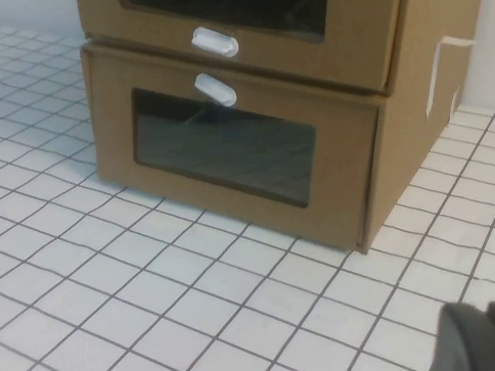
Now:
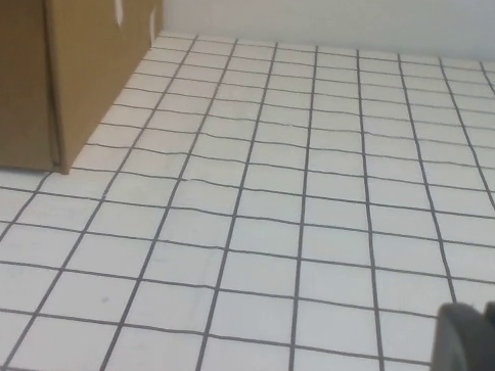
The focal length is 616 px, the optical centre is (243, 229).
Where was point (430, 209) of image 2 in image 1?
out of view
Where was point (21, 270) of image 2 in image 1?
[327, 343]
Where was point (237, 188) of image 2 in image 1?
out of view
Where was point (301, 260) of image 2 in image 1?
out of view
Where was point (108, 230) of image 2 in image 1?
[401, 319]
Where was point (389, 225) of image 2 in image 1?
out of view
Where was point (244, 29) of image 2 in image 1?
out of view
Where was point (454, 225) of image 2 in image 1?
out of view
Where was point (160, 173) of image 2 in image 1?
[451, 266]
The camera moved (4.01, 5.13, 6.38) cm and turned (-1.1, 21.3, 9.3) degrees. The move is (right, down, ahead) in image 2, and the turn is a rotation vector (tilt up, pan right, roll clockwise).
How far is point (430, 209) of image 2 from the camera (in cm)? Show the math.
Same point in image 1: out of view, so can't triangulate
Estimated depth ≈ 45.7 cm
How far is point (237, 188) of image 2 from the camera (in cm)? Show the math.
Same point in image 1: out of view, so can't triangulate
Estimated depth ≈ 46.4 cm
